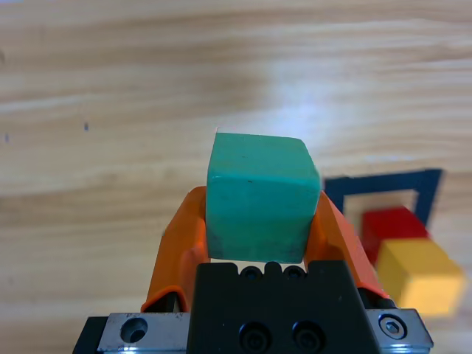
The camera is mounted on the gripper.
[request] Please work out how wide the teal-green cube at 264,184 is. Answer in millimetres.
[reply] about 39 mm
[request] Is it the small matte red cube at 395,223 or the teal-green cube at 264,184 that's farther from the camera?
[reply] the small matte red cube
